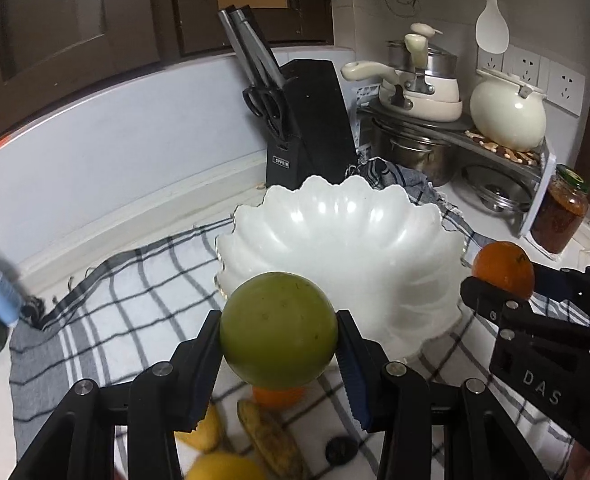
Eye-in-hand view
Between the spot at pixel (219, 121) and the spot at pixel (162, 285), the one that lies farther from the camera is the spot at pixel (219, 121).
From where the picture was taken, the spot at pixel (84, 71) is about 265mm away.
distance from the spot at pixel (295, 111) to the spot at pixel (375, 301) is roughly 275mm
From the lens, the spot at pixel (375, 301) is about 312mm away.
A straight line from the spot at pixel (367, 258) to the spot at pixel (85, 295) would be 411mm long.
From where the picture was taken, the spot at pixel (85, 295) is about 318mm away.
